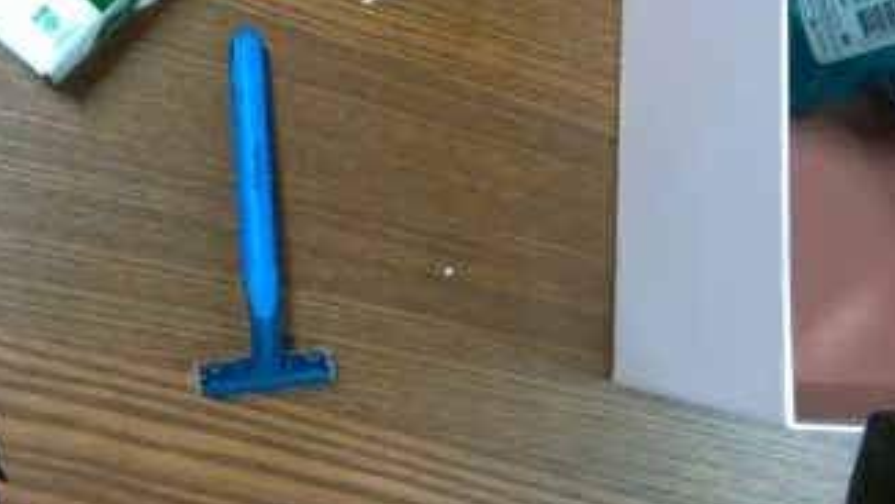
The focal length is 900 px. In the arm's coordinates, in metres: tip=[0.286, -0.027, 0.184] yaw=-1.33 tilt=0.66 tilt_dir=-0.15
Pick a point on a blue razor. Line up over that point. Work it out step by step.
Blue razor: pixel (276, 370)
Spot straight below the gripper: (245, 333)
Error right in the picture: about 0.010 m
Error up in the picture: about -0.011 m
Picture right, in the arm's axes = (cos(yaw), sin(yaw)) = (cos(-1.33), sin(-1.33)) = (0.238, -0.971)
Picture up, in the arm's axes = (-sin(yaw), cos(yaw)) = (0.971, 0.238)
Move = error right * picture right + error up * picture up = 0.010 * (0.238, -0.971) + (-0.011) * (0.971, 0.238) = (-0.008, -0.012) m
New position = tip + move = (0.286, -0.027) + (-0.008, -0.012) = (0.278, -0.039) m
Distance to move = sqrt((-0.008)^2 + (-0.012)^2) = 0.014 m
Lined up already (within 0.02 m)? 0.014 < 0.02, so yes
